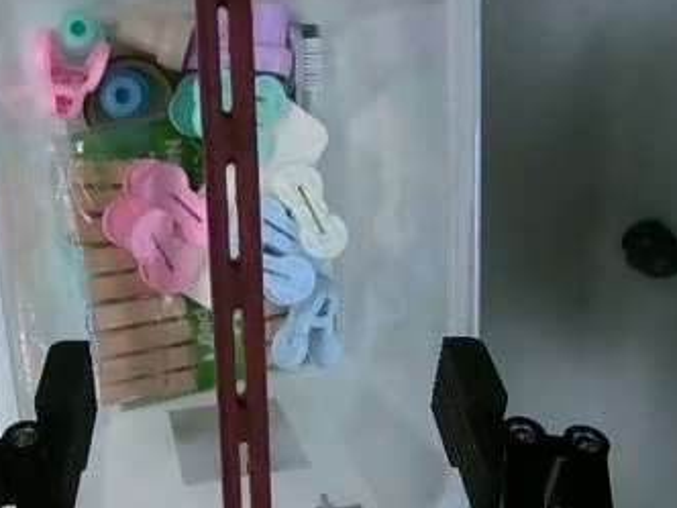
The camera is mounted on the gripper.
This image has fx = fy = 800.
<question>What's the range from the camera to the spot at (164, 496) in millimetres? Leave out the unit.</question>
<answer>357</answer>
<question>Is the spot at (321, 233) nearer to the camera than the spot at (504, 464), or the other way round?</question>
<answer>spot at (504, 464)</answer>
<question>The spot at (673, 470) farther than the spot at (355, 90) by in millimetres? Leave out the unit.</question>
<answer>767</answer>
